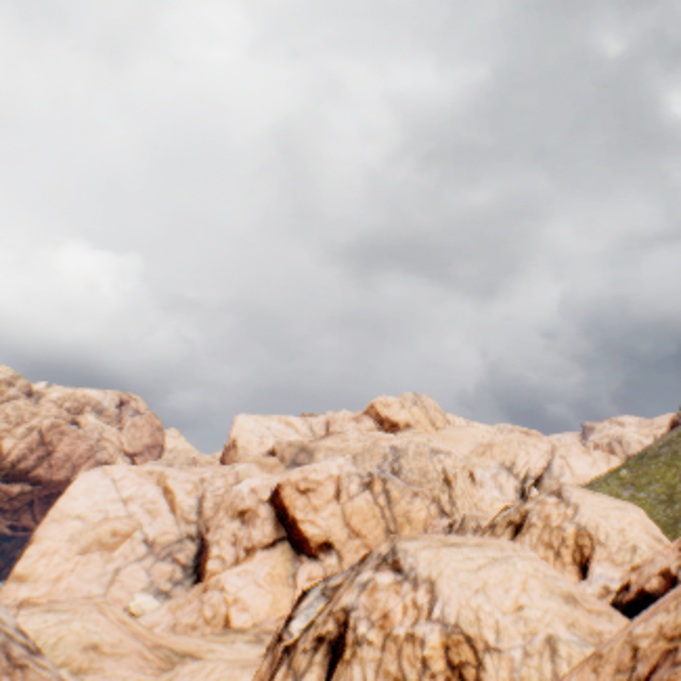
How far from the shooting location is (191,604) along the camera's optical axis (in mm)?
71192

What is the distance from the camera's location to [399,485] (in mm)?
75612

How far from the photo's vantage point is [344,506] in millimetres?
74770

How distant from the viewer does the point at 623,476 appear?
7682 centimetres

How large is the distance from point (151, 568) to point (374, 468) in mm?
25807

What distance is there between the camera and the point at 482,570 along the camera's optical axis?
21.4 meters

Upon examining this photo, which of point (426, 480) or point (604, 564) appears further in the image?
point (426, 480)

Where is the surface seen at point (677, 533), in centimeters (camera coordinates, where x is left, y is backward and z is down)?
(-2580, -5033, 1454)

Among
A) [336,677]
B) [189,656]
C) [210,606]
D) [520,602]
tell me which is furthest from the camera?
[210,606]

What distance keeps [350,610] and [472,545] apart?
4.15 m

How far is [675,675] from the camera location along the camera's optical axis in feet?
40.9

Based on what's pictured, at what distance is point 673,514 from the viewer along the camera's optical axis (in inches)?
2495

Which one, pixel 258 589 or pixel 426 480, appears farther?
pixel 426 480

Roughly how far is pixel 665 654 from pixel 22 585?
77317 millimetres

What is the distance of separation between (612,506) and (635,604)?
1238cm

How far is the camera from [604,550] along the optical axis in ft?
103

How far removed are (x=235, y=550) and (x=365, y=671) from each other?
5826 cm

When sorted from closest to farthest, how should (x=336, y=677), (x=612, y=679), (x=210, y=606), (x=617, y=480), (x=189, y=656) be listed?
1. (x=612, y=679)
2. (x=336, y=677)
3. (x=189, y=656)
4. (x=210, y=606)
5. (x=617, y=480)

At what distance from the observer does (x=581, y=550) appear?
105ft

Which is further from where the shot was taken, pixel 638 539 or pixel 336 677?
pixel 638 539

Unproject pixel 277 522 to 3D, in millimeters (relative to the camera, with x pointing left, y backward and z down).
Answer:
(5358, -77237, 18249)

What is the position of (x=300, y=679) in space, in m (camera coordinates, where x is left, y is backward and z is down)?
(0.75, -22.22, 9.56)

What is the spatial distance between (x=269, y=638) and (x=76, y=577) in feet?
137
